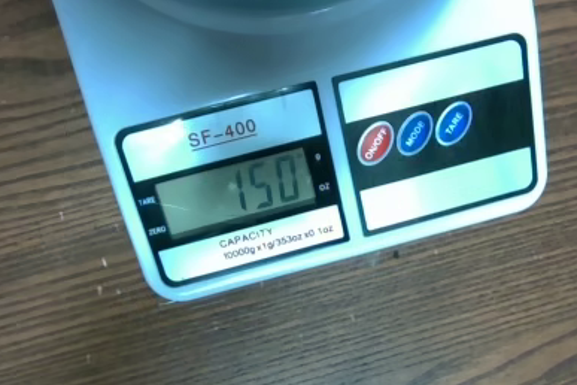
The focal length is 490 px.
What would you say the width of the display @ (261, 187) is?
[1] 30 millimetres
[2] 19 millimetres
[2] 19 millimetres
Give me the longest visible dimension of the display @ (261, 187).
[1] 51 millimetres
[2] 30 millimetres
[1] 51 millimetres
